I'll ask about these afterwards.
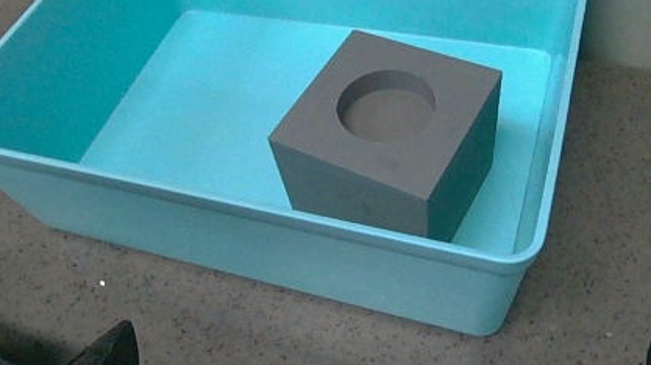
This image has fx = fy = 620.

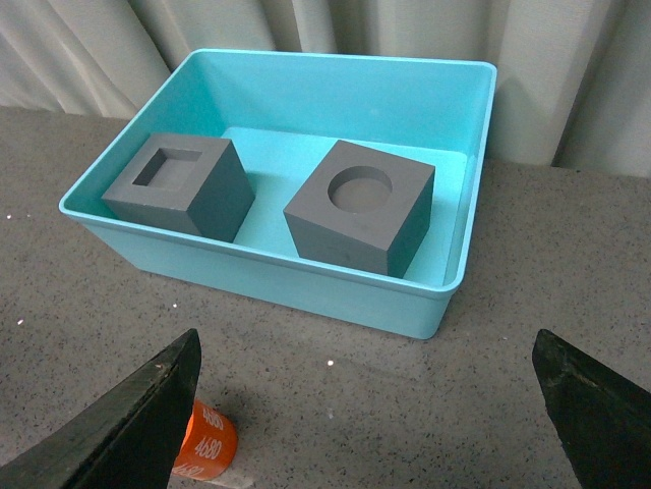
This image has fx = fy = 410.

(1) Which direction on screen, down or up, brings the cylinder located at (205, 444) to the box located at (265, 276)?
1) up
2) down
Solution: 1
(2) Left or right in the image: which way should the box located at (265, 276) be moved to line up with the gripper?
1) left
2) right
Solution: 2
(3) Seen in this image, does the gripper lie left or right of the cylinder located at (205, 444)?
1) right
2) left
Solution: 1
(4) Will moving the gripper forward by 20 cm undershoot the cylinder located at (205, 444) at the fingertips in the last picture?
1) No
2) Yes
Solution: 1
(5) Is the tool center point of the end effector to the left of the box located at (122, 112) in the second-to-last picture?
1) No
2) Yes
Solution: 1
